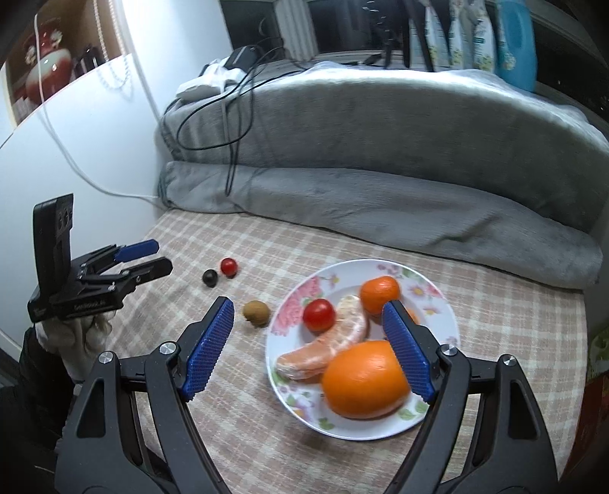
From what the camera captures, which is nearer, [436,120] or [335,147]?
[436,120]

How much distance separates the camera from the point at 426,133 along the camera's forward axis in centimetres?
22.5

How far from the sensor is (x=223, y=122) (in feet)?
1.148

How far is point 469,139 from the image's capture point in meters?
0.199

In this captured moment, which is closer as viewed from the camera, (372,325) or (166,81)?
(372,325)

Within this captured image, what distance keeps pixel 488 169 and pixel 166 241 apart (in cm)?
54.1

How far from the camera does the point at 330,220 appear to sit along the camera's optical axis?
322mm

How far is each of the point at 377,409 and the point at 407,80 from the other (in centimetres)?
31.0

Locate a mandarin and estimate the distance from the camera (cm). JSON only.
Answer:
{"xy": [380, 291], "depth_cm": 20.2}

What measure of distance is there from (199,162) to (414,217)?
43.9cm

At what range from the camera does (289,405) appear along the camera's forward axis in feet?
0.526

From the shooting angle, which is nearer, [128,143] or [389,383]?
[389,383]

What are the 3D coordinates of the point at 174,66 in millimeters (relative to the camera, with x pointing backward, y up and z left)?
(-390, 427, 324)

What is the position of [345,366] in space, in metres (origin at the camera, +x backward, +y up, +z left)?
(-0.151, -0.092, -0.028)

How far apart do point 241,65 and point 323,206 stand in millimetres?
337

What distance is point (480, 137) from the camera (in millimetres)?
190

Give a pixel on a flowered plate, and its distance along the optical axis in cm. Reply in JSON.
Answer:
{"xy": [438, 300], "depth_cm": 19.9}

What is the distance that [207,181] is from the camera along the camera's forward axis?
1.404 ft

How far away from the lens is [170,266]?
0.202m

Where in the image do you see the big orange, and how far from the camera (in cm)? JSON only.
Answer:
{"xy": [365, 380], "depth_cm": 13.5}
